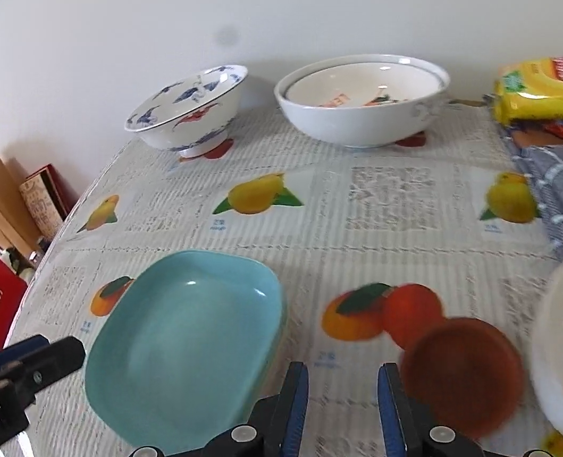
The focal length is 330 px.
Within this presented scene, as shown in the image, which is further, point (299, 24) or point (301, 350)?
point (299, 24)

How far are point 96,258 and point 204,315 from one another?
202 mm

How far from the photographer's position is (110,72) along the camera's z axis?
0.505 meters

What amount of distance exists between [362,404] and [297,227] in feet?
0.522

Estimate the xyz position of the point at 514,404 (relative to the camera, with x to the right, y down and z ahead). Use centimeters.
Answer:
(11.5, 8.5, 11.5)

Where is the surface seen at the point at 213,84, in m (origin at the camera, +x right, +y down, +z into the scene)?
(-0.112, -0.226, 0.471)

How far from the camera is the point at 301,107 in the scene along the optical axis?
0.303 metres

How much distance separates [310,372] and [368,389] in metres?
0.038

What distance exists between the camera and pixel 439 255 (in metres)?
0.226

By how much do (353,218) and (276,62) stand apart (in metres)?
0.316

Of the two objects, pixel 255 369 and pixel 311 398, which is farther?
pixel 311 398

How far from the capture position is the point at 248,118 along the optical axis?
19.01 inches

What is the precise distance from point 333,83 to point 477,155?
0.212 metres

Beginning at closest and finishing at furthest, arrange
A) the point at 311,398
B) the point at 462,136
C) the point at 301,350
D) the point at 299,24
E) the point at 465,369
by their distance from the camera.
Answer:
the point at 465,369 → the point at 311,398 → the point at 301,350 → the point at 462,136 → the point at 299,24

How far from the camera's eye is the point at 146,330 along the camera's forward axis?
237 mm

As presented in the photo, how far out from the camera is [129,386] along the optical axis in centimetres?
20.4

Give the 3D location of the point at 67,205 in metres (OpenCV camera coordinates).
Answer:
(-0.571, -0.087, 0.738)

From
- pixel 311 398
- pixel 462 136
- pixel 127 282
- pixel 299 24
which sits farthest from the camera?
pixel 299 24

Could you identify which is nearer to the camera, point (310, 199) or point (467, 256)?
point (467, 256)

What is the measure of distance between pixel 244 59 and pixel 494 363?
0.499 m

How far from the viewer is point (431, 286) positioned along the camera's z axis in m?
0.210

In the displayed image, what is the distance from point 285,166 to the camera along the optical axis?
353 mm

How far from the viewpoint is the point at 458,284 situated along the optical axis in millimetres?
205
